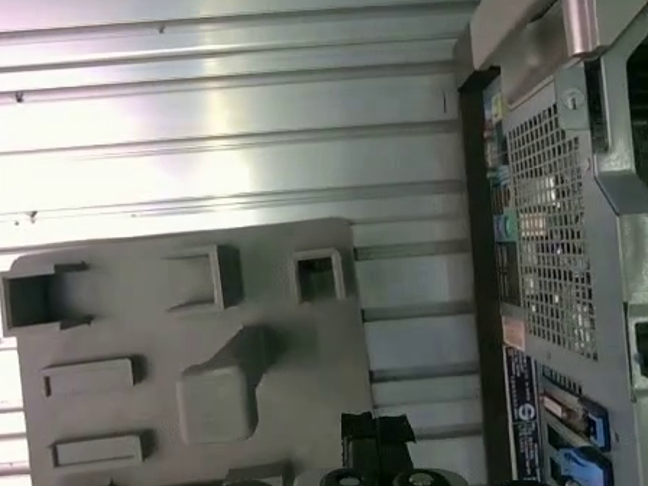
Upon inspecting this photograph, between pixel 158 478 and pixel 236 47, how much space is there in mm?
278

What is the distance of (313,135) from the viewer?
370mm

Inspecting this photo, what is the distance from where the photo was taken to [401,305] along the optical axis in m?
0.37

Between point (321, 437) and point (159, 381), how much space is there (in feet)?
0.35

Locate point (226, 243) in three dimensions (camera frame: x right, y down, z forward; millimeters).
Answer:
(-62, 0, 366)

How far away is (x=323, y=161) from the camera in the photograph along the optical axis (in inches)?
14.57

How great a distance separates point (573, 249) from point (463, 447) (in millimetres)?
184

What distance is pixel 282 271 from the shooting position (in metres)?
0.36

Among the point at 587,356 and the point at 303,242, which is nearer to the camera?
the point at 587,356

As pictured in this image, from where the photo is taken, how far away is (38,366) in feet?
1.19

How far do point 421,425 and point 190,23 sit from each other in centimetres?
30.1

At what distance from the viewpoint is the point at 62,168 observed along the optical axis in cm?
37.2

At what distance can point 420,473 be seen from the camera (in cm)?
11.8

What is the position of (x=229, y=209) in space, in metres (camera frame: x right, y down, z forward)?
(-0.061, -0.022, 0.371)

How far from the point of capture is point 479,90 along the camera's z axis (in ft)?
1.14

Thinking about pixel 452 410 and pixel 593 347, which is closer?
pixel 593 347

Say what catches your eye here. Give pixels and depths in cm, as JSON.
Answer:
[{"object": "grey holder tray", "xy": [112, 316], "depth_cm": 36.4}]

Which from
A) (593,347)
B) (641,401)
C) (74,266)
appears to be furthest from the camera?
(74,266)
